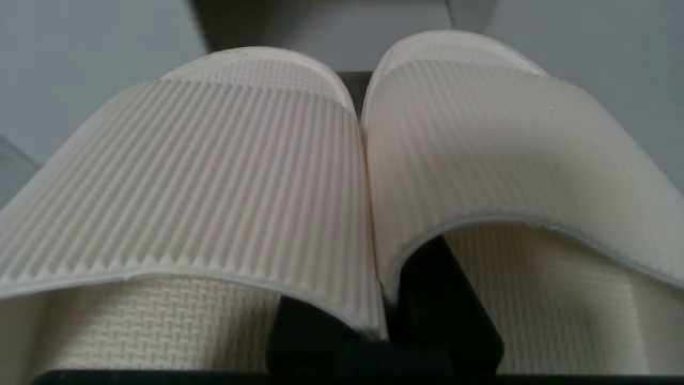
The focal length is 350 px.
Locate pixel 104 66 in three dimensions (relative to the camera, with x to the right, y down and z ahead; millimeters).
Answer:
(-202, -107, 298)

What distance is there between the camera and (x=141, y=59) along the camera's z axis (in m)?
0.293

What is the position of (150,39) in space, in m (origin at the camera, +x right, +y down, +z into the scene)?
(-0.151, -0.121, 0.277)

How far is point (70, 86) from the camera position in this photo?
0.313 metres

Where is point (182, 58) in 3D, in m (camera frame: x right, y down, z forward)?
(-0.133, -0.112, 0.294)

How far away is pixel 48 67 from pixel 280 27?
23.8cm

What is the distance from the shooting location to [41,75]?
0.990 feet

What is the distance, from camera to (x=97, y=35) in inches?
10.76

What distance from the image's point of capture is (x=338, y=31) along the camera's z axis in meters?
0.410

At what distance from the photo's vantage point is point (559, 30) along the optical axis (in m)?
0.236

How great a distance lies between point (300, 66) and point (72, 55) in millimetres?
248

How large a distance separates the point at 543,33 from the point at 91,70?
365 millimetres

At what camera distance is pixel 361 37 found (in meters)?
0.405

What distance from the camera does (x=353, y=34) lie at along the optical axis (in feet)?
1.337

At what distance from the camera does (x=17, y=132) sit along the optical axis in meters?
0.360
